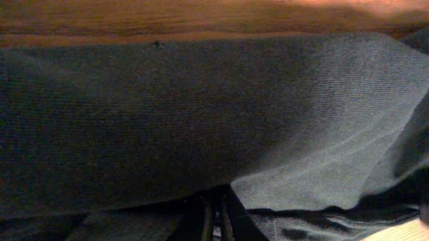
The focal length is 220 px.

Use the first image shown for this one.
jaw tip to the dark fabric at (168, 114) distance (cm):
4.6
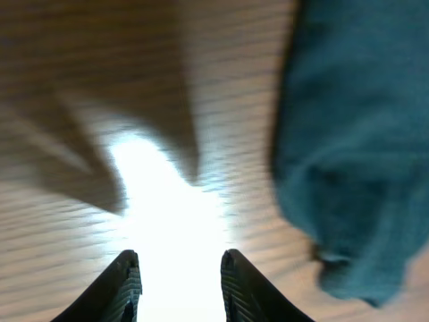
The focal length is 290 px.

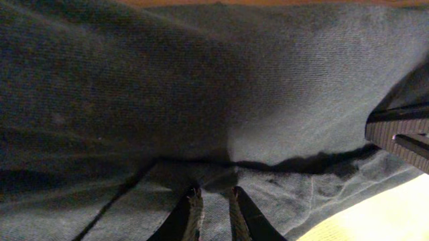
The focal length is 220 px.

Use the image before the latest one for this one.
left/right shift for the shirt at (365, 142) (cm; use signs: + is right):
6.9
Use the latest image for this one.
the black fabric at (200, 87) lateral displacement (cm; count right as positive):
-0.4
